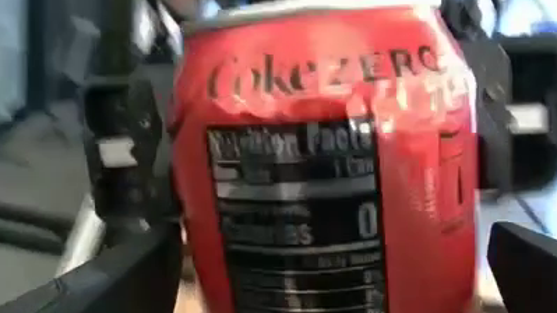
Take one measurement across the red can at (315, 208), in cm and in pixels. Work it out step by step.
Actual size ≈ 6.0 cm
Endpoints: (185, 213), (475, 203)
Size in the image = √((475 - 185)² + (213 - 203)²) = 290 px
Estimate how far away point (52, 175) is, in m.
2.606
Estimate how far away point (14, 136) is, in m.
3.020
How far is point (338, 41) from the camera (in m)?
0.080
